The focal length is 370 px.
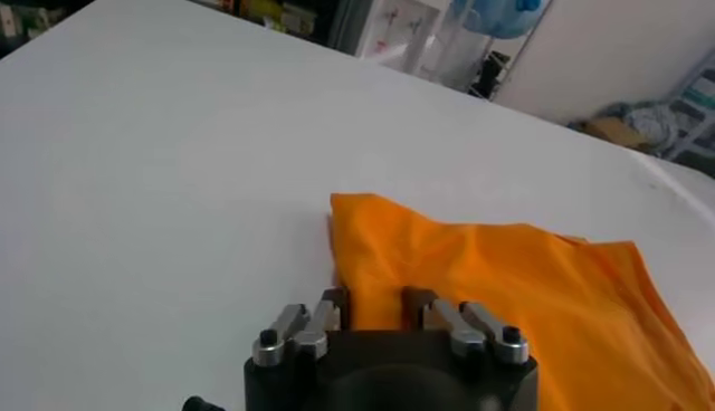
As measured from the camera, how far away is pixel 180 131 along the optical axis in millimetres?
296

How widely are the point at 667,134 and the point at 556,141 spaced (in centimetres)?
222.3

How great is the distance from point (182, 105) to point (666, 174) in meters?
0.870

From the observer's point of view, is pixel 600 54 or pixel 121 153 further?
pixel 600 54

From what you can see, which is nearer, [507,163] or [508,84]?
[507,163]

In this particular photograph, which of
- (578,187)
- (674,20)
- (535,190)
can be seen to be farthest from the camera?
(674,20)

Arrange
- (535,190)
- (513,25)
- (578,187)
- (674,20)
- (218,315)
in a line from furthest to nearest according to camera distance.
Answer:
(674,20), (513,25), (578,187), (535,190), (218,315)

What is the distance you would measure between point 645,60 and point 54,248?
2759mm

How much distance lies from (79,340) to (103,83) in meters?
0.236

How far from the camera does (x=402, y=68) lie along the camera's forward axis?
156.1 cm

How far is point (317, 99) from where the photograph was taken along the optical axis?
42.0cm

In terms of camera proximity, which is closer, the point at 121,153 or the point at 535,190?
the point at 121,153

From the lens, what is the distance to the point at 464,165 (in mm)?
429

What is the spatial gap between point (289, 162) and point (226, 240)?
0.107 m

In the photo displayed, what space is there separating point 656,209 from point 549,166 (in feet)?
0.655

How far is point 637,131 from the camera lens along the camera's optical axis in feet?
7.148

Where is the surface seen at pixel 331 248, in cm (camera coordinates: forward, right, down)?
(26.1, -1.9, 2.6)

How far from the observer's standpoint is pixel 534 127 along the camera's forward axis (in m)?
0.637

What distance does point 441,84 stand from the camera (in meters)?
1.968

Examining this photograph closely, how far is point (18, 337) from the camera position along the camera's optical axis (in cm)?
15.7

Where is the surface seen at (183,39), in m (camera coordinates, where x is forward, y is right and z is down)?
(0.415, -0.197, -0.195)

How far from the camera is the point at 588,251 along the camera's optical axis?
318 mm

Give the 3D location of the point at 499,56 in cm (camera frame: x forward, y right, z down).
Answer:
(183.1, 71.0, -77.4)
